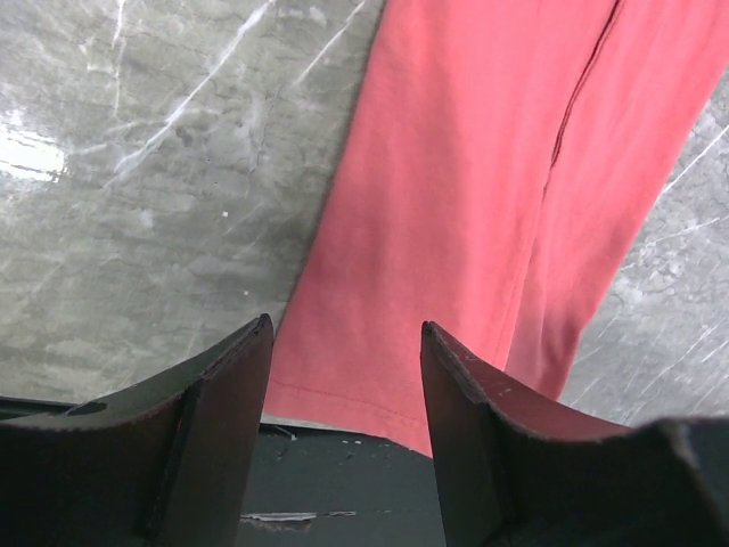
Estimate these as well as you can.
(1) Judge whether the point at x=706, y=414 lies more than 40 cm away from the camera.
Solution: yep
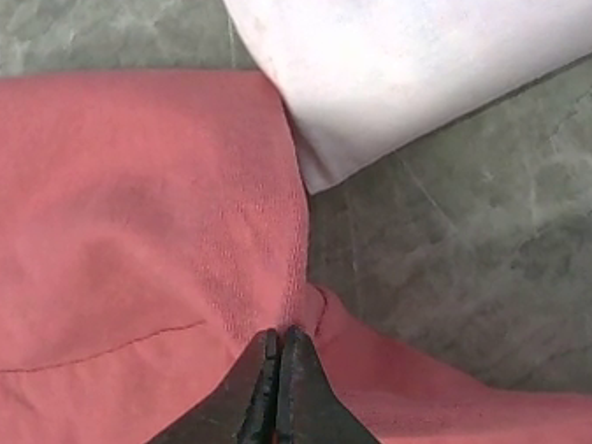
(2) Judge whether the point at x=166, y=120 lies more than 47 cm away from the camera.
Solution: nope
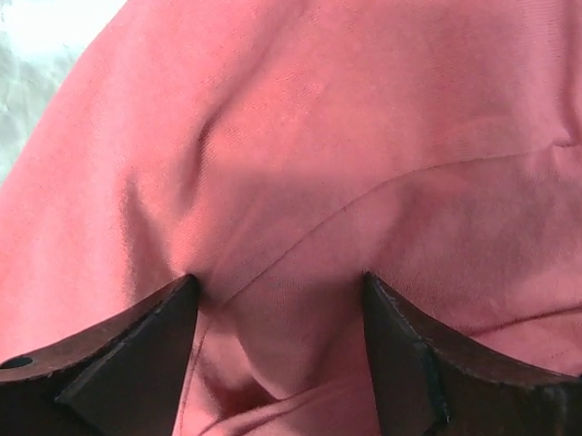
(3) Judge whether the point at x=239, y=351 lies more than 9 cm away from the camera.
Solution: yep
